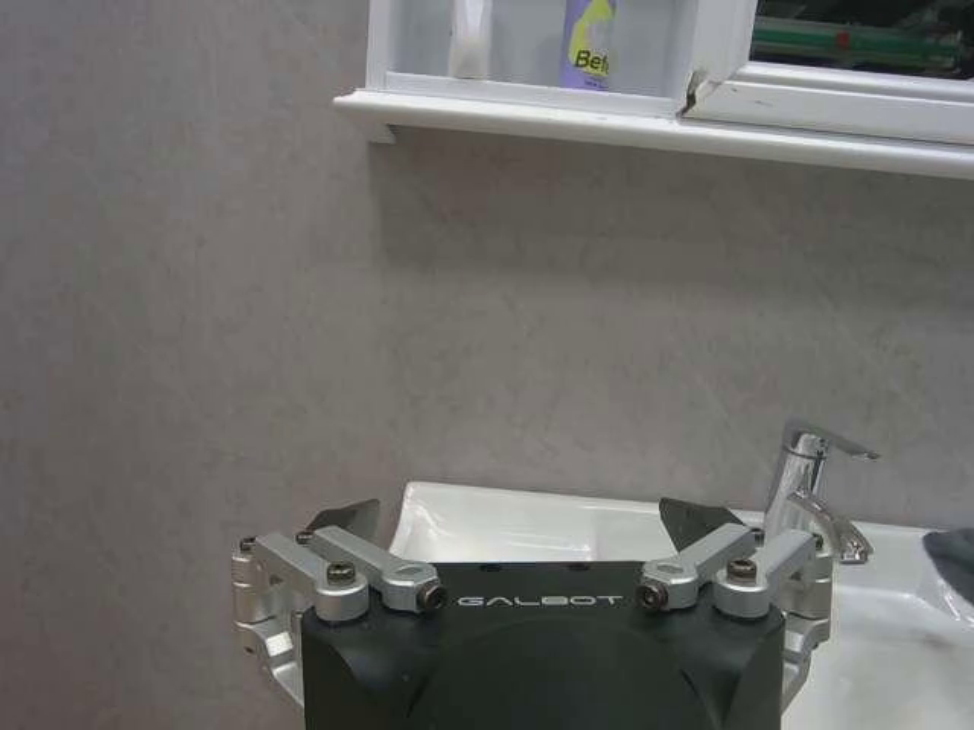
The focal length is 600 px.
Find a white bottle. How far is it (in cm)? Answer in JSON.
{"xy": [464, 46], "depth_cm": 51.2}
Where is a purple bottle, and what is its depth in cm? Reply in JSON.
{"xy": [586, 46], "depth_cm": 52.4}
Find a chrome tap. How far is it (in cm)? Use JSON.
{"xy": [796, 505], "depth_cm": 57.6}
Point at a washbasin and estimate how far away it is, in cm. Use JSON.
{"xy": [894, 669], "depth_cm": 56.1}
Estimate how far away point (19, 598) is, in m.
0.72
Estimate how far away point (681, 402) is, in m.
0.66
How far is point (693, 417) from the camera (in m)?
0.66
